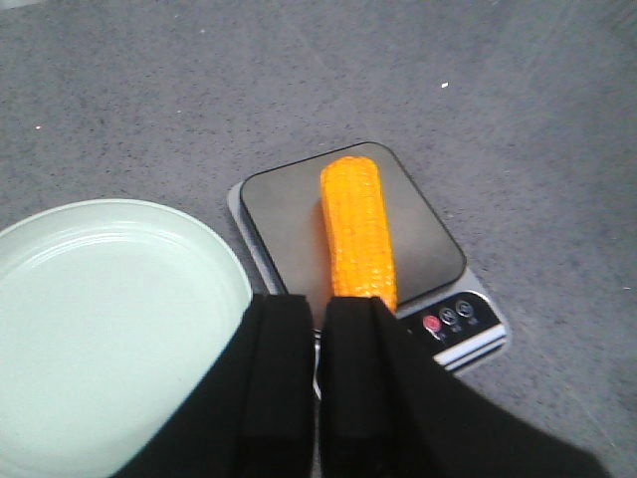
How far into the scene is the point at <328, 449>, counting from the camera?
[a] 0.044 m
[b] 0.077 m
b
What's the range from the camera to the point at <63, 114>?
[a] 0.435 m
[b] 1.098 m
[c] 0.274 m
[d] 0.691 m
a
In this picture, how far from the camera is the point at <418, 380>?
[a] 0.054 m
[b] 0.078 m
b
How far off is the point at <600, 402> from whoever took this picture?
[a] 0.522 m
[b] 0.239 m
[c] 0.353 m
[d] 0.162 m
c
